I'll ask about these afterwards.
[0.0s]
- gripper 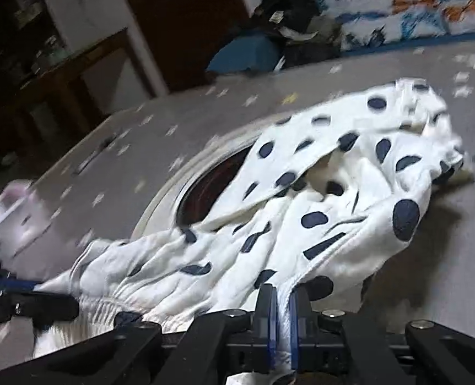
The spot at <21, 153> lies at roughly 4.3 meters from the camera.
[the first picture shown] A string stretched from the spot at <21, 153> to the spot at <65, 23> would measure 2.0 meters.
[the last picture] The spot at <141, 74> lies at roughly 2.9 meters from the camera.
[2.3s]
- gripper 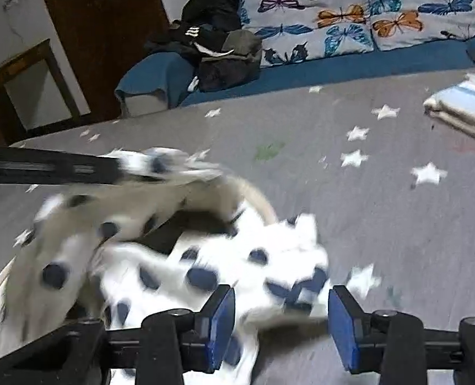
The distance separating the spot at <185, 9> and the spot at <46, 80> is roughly 1.3 meters.
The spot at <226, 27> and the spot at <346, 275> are 1.7 meters apart.
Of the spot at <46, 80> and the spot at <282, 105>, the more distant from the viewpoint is the spot at <46, 80>.
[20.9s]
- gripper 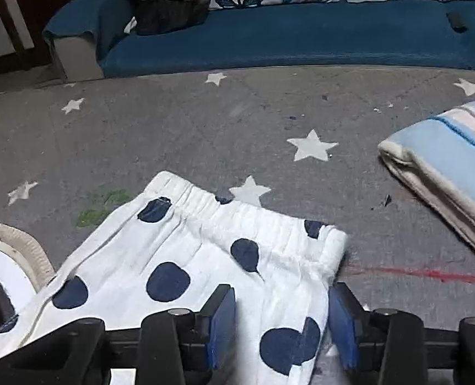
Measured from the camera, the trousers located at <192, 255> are 0.2 meters away.
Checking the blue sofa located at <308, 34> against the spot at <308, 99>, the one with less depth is the spot at <308, 99>.
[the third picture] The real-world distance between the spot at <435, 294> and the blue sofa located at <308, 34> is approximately 1.1 meters.
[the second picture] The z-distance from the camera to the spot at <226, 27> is 1.8 meters.
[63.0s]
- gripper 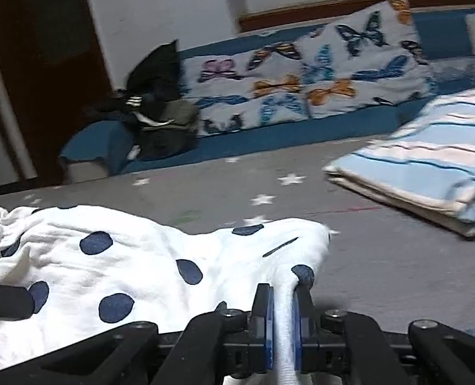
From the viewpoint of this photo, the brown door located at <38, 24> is 2.4 meters away.
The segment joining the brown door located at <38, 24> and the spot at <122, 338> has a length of 2.9 meters.
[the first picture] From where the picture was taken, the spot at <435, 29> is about 1.5 meters away.
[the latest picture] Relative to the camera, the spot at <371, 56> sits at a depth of 1.7 meters.
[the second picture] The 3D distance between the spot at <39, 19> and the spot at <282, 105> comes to 2.6 meters.
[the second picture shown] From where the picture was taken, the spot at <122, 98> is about 1.5 meters away.
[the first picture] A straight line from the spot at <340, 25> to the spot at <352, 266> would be 1.8 meters long.
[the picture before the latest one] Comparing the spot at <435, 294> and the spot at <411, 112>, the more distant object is the spot at <411, 112>.
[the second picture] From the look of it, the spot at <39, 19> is 2.4 meters from the camera.
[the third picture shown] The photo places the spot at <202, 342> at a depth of 0.1 meters.
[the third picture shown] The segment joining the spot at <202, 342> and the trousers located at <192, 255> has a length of 0.1 meters.
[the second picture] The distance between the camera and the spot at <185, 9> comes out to 2.0 meters.
